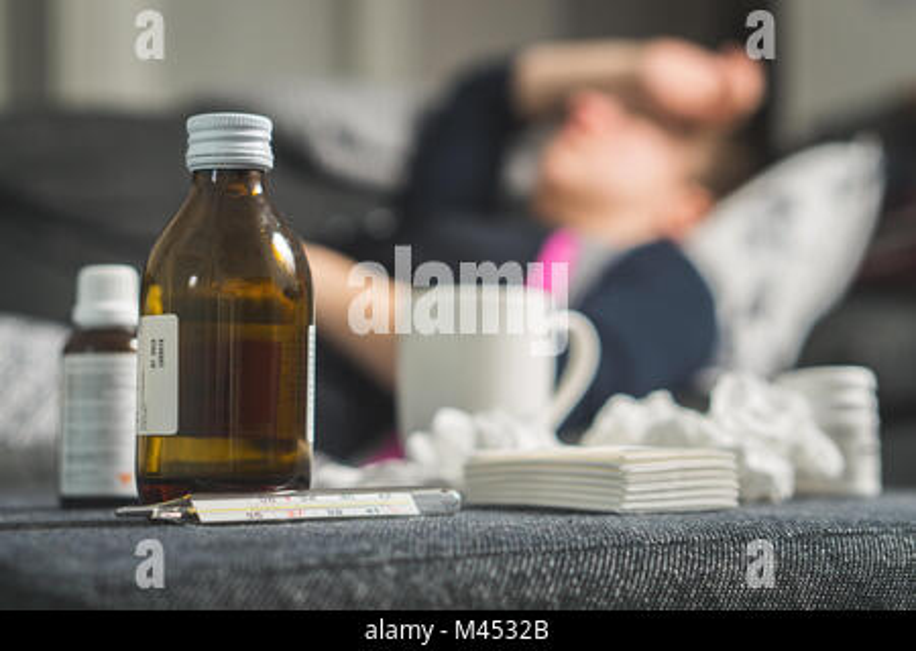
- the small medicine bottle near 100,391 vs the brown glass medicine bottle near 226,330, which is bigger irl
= brown glass medicine bottle
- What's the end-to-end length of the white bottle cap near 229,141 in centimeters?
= 3
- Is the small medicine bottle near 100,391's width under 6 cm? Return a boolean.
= True
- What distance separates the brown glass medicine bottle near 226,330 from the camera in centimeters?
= 66
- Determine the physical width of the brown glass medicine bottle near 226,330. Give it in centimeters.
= 6
